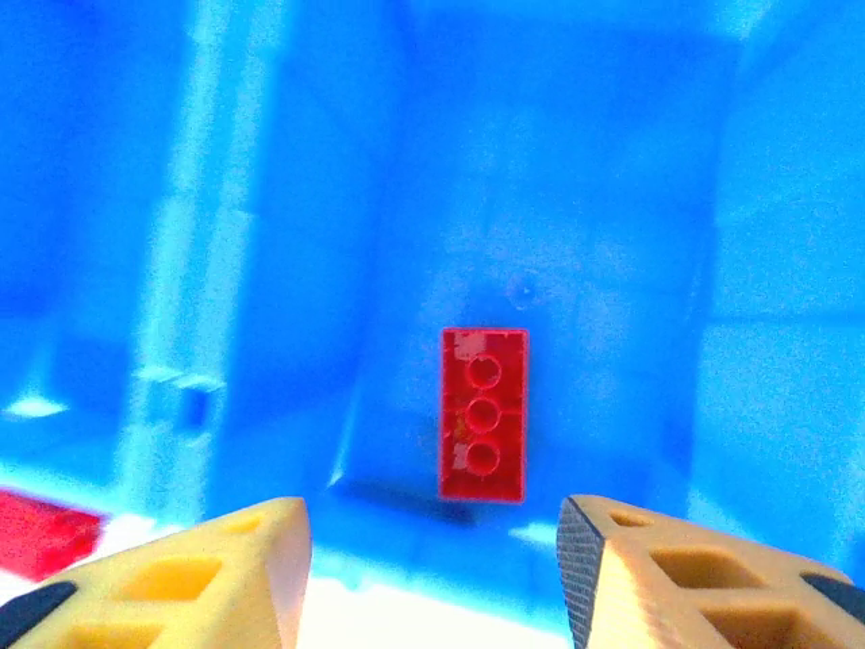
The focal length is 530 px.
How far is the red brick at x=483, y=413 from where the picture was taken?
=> 0.198 m
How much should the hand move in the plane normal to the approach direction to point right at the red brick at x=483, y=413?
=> 0.019 m to the right; 0.044 m down
